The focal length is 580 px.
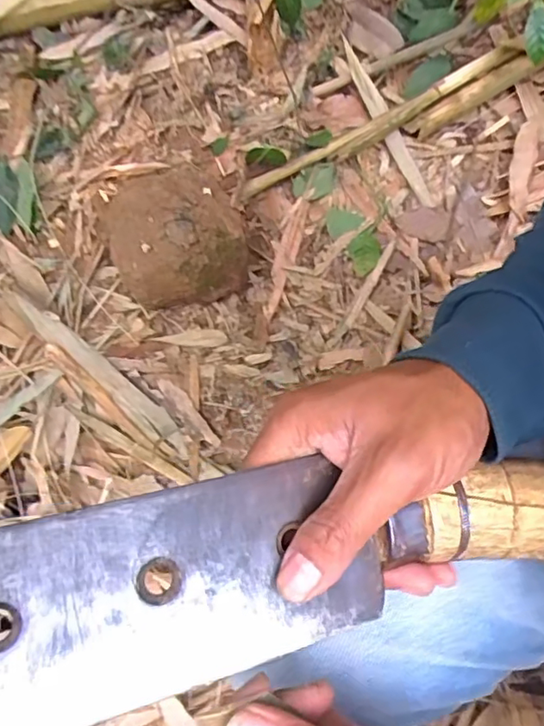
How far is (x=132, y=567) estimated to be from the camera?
0.203m

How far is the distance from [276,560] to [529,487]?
0.378 feet

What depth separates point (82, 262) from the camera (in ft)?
2.559

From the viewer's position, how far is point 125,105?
2.764 feet

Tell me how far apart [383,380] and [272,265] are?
1.670 ft

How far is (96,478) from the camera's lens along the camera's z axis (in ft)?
2.379

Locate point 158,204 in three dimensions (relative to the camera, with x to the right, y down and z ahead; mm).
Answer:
(-129, -180, 653)

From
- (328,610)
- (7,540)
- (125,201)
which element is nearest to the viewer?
(7,540)

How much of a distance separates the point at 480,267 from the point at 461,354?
0.476m

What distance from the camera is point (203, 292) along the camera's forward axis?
694 mm

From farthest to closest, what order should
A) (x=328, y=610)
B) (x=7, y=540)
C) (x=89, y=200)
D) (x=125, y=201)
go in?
(x=89, y=200)
(x=125, y=201)
(x=328, y=610)
(x=7, y=540)

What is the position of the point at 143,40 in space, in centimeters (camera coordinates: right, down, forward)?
(-19.2, -48.2, 85.6)

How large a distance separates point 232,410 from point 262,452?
484 millimetres

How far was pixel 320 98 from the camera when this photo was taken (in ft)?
2.413

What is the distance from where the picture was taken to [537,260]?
0.286 m

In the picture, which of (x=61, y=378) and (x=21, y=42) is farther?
(x=21, y=42)

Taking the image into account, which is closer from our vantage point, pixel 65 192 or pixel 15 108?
pixel 65 192

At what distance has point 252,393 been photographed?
27.96 inches

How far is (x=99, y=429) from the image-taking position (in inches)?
28.39

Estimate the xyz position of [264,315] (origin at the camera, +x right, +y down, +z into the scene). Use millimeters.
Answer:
(-10, -59, 710)

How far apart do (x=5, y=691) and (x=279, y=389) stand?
0.531 metres

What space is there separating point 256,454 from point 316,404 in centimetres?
3.1

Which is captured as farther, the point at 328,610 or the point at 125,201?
the point at 125,201
